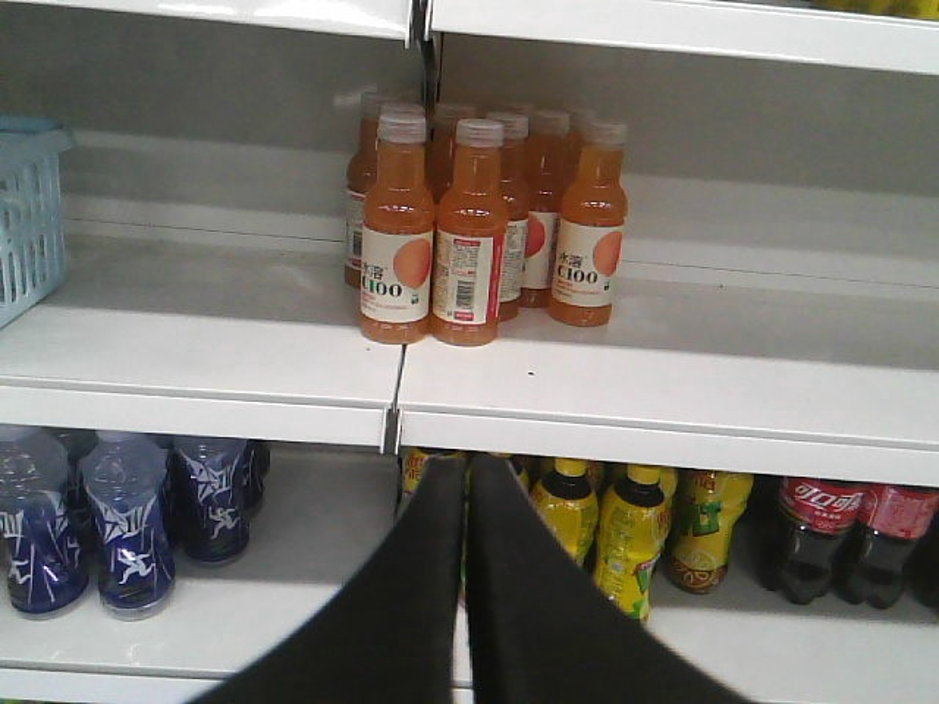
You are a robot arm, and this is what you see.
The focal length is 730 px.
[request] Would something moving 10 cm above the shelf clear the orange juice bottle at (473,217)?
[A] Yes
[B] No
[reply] B
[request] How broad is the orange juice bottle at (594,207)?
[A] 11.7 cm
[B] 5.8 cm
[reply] B
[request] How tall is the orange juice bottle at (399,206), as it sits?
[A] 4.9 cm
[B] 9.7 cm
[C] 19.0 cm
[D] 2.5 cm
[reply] C
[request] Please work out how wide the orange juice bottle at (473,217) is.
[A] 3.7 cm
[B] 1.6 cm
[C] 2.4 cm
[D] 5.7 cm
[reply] D
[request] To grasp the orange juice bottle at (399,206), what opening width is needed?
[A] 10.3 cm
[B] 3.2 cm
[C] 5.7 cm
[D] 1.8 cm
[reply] C
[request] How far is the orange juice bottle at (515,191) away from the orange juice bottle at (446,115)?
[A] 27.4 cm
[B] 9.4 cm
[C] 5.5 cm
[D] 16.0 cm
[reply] B
